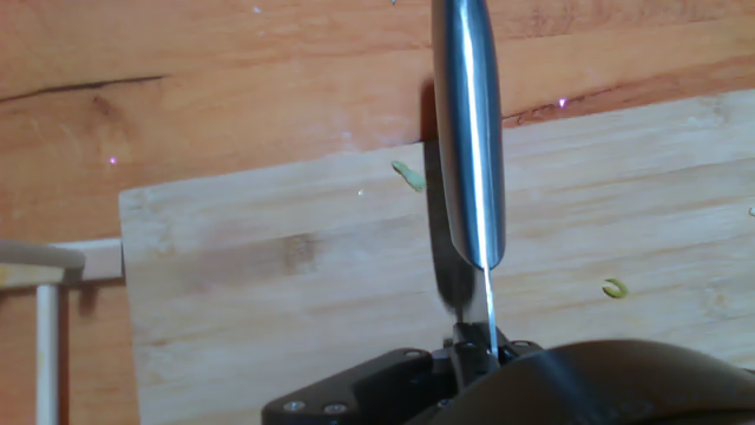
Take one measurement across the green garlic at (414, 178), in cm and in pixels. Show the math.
Physical size ≈ 1.6 cm
Opposite edges: (397, 161), (424, 188)
Size in the image = √((424 − 397)² + (188 − 161)²) = 38 px
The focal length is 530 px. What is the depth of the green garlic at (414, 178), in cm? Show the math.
Depth = focal length × physical size ÷ size in the image = 530 × 1.6 ÷ 38 = 22.3 cm
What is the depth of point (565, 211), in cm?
21.6
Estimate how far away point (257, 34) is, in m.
0.25
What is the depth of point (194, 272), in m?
0.20
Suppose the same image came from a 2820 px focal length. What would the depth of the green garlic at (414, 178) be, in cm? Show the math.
Depth = focal length × physical size ÷ size in the image = 2820 × 1.6 ÷ 38 = 118.7 cm
